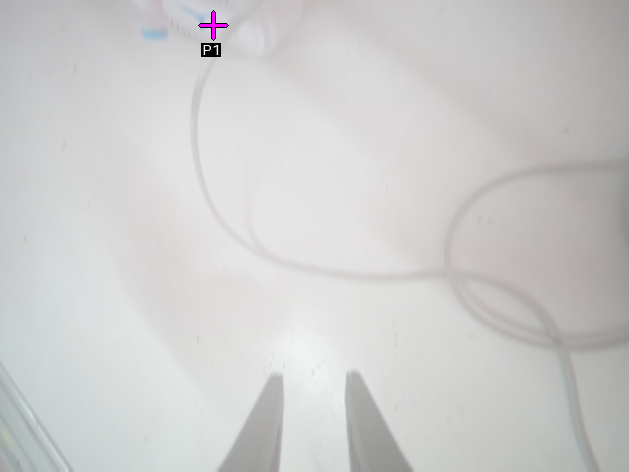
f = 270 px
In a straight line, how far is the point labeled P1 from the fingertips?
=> 0.167 metres.
